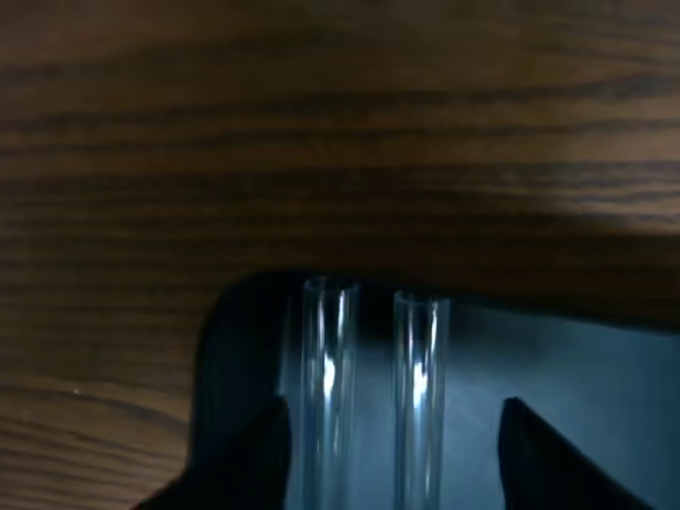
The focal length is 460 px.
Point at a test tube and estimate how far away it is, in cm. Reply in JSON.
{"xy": [421, 312], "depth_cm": 14.5}
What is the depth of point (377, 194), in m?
0.14
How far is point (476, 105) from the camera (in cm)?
13.5
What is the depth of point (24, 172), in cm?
14.2
